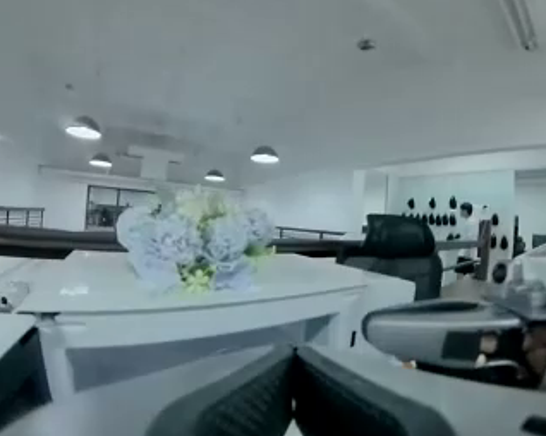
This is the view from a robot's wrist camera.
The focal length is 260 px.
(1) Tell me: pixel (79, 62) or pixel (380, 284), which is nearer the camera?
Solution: Pixel (380, 284).
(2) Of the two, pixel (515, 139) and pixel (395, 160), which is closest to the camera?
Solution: Pixel (515, 139).
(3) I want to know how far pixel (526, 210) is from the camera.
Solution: 12.3 feet.
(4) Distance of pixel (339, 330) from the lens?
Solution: 1.0 feet.
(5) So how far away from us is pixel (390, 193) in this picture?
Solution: 18.7 feet.
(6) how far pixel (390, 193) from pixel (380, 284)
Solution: 19.8 feet.
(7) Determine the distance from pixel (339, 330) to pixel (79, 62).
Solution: 16.3 feet.
